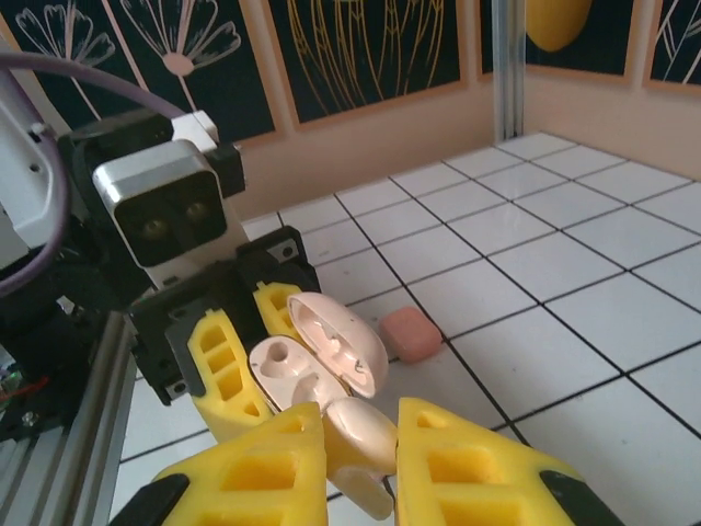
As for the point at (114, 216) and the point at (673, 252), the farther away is the point at (673, 252).
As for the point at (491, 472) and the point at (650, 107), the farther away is the point at (650, 107).
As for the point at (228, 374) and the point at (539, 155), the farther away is the point at (539, 155).
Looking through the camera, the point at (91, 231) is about 0.28 metres away.
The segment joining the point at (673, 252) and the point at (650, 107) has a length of 0.25 metres.
